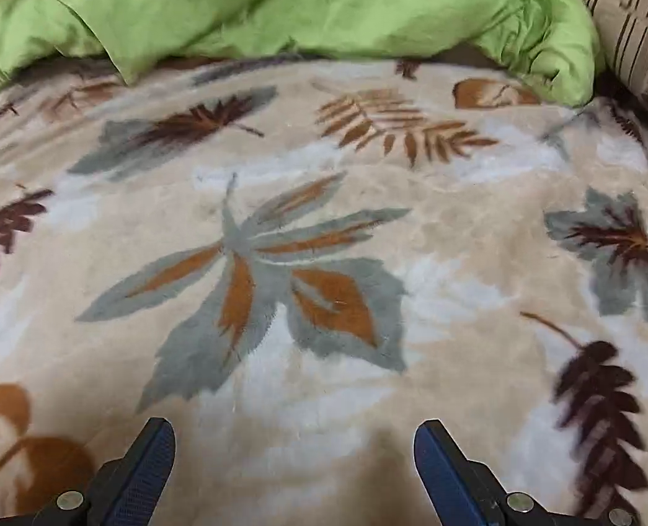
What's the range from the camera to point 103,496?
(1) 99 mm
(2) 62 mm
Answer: 2
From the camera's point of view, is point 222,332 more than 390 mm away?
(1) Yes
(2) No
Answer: 2
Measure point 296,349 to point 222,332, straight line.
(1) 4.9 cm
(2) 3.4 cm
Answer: 2
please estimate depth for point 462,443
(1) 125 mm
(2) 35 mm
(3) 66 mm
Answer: 1
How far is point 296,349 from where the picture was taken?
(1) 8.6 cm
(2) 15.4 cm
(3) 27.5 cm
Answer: 2
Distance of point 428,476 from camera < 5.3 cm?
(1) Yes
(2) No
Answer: 2
